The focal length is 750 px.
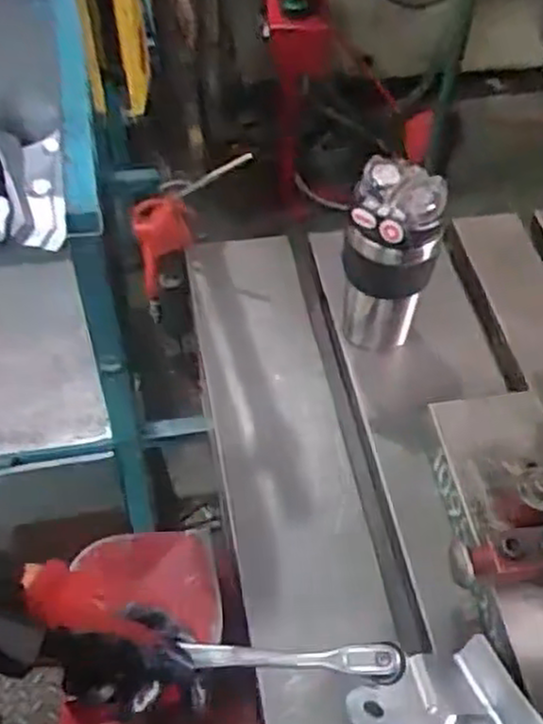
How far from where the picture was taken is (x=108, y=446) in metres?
1.055

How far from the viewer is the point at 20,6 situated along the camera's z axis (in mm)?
1078

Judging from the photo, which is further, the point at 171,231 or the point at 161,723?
the point at 171,231

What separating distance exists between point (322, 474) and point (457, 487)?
4.62 inches

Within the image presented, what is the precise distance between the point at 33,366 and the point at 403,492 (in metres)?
0.668

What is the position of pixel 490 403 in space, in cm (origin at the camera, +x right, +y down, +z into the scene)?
(19.3, 3.7, 65.5)

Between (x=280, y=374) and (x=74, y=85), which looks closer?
(x=280, y=374)

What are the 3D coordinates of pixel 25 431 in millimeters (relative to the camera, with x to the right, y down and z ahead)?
(-340, 98, 1061)

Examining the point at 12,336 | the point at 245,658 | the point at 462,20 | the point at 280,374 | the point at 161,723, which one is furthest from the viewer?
the point at 462,20

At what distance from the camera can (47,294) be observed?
117.8 cm

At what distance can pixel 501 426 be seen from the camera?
637mm

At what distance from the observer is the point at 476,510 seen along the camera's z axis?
0.592 m

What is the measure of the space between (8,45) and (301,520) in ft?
2.830

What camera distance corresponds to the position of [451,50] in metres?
2.052

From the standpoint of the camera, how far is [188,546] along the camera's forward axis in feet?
1.917

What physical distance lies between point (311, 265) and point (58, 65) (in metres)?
0.568

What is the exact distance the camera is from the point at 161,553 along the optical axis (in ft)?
1.887

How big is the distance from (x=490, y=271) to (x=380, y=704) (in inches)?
17.35

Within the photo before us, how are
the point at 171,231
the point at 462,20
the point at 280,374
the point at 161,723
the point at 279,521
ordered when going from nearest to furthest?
the point at 161,723, the point at 279,521, the point at 280,374, the point at 171,231, the point at 462,20

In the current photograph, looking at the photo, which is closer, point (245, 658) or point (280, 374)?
point (245, 658)

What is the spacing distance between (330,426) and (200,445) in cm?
42.8

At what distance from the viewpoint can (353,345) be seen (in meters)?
0.744

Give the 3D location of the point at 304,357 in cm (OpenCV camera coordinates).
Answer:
(3.2, -0.3, 72.8)
